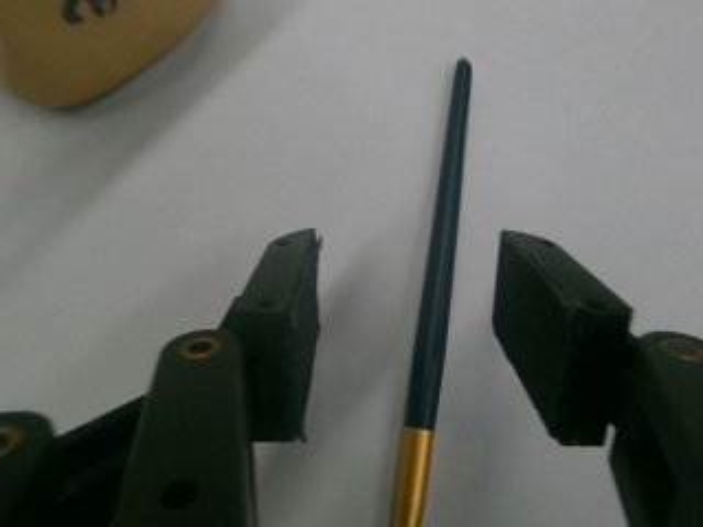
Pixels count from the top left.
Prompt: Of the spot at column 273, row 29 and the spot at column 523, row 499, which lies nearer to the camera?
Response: The spot at column 523, row 499.

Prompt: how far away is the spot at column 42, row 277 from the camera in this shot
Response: 128 millimetres.

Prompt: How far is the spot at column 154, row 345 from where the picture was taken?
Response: 125 millimetres.

